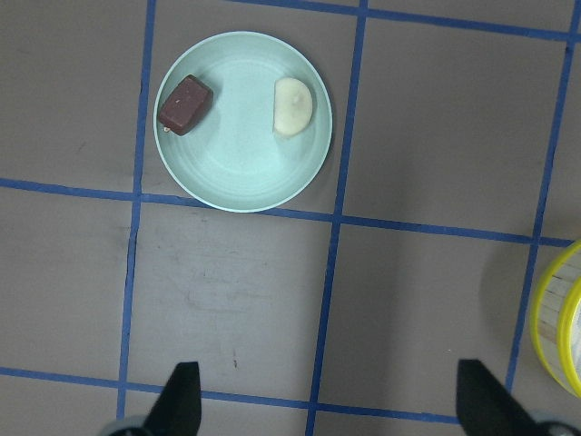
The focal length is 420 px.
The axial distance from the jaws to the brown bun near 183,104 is 0.307 m.
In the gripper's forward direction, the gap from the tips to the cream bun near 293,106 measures 0.311 m.
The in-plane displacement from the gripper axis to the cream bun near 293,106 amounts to 0.012 m left and 0.148 m up.
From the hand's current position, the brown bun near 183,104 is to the left.
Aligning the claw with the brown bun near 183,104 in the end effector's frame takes 0.130 m left and 0.149 m up.
